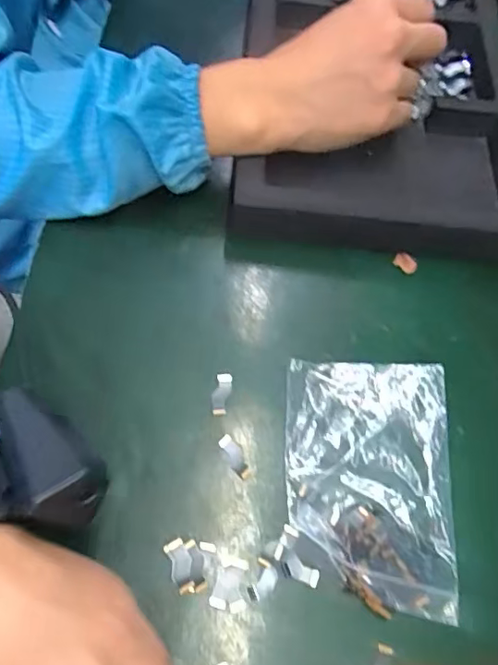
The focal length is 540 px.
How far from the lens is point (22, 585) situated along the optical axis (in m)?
0.198

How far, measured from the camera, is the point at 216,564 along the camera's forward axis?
0.285 metres

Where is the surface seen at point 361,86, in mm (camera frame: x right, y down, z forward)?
(73, -160, 384)

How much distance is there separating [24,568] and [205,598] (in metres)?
0.107

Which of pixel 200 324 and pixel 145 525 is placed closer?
pixel 145 525

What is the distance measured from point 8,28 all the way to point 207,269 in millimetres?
198

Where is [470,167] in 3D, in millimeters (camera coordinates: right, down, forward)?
(173, -127, 454)

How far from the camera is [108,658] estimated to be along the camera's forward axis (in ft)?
0.621

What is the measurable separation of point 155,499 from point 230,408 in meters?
0.072

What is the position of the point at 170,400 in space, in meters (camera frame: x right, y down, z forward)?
(-0.049, 0.043, 0.332)

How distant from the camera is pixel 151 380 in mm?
337

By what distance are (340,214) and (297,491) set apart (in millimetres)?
193

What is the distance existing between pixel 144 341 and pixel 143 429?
6.2 cm

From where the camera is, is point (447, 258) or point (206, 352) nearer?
point (206, 352)

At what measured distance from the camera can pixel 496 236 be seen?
1.308 ft

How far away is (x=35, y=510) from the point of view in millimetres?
212

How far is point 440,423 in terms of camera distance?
1.104 ft

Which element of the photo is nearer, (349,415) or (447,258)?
(349,415)

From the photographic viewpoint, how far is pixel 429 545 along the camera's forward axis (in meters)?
0.299

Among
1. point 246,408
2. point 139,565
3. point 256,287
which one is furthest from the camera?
point 256,287

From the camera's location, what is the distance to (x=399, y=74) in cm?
39.1

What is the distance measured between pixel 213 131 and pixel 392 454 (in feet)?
0.810

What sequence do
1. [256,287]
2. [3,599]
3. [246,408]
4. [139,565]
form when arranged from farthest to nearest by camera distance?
[256,287] → [246,408] → [139,565] → [3,599]
